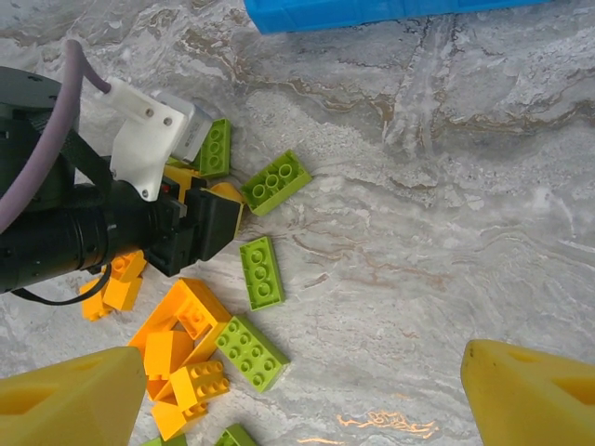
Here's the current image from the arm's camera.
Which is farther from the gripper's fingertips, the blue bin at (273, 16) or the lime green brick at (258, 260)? blue bin
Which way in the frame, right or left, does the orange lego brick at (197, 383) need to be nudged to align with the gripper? right
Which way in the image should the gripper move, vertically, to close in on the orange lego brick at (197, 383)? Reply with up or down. down
